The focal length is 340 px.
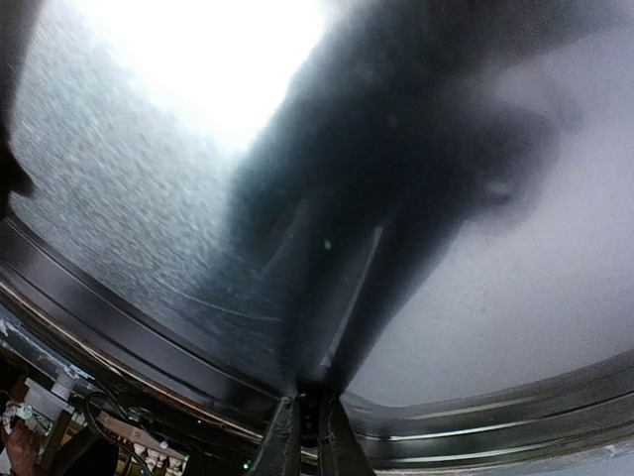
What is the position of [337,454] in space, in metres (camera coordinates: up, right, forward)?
(-0.047, 0.006, 0.064)

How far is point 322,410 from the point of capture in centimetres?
8.5

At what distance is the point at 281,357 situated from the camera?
0.088 m

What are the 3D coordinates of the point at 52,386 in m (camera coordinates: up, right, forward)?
(-0.298, -0.517, 0.509)

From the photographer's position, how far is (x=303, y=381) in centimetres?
9.7

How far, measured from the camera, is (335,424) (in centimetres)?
7.5

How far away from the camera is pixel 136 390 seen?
0.596ft

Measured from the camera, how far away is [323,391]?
9.9cm

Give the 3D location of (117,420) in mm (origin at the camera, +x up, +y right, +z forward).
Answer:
(-297, -311, 441)

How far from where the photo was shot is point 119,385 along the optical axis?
192mm

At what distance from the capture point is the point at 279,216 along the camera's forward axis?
4.9 cm

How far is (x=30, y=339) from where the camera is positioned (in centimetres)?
18.9
